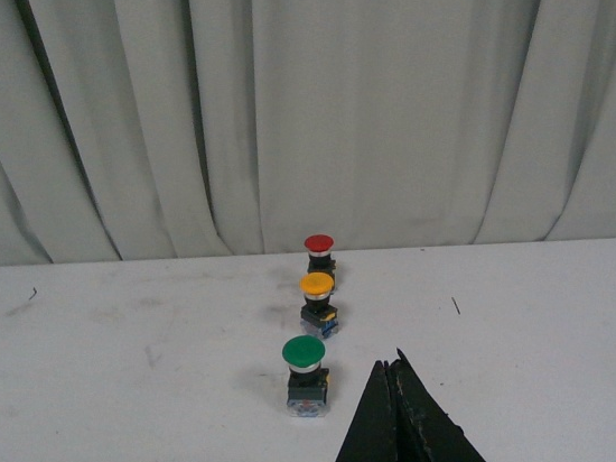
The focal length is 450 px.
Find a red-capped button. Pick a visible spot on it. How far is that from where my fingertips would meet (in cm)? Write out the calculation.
Where the fingertips would meet: pixel (370, 369), depth ≈ 10.0 cm
Red-capped button: pixel (316, 243), depth ≈ 57.6 cm
Forward = object depth - fingertip depth = 57.6 - 10.0 = 47.6 cm
Right of the fingertips ≈ -3.3 cm
Down from the fingertips ≈ -5.5 cm
Distance = √(forward² + right² + down²) = √(47.6² + (-3.3)² + (-5.5)²) = 48.0 cm
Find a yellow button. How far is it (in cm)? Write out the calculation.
Pixel: (316, 283)
Edges: (300, 284), (333, 284)
Span in pixels = 333 - 300 = 33 px
Actual span ≈ 3.6 cm
Depth = focal length × actual span / span in pixels = 450 × 3.6 / 33 = 49.1 cm
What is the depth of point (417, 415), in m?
0.08
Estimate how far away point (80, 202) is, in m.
0.64
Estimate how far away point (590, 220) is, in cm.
69.6
